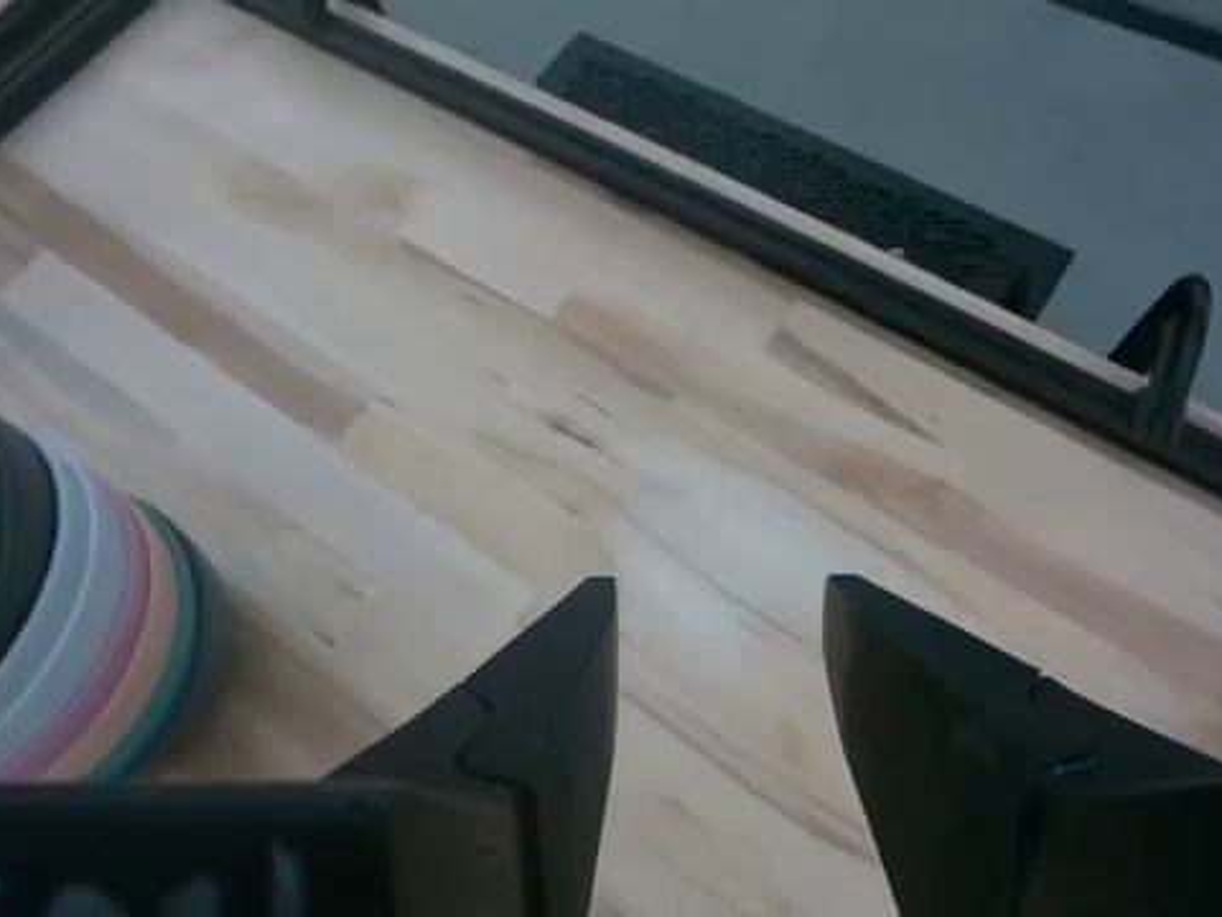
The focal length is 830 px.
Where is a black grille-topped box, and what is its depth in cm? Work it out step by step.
Pixel: (884, 207)
Opposite edges: (561, 54), (1054, 286)
Apparent size = √((1054 − 561)² + (286 − 54)²) = 545 px
Actual size ≈ 59.4 cm
Distance = focal length × actual size / apparent size = 830 × 59.4 / 545 = 90.5 cm
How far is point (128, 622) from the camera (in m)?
0.32
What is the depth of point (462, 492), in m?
0.45
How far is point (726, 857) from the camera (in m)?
0.37
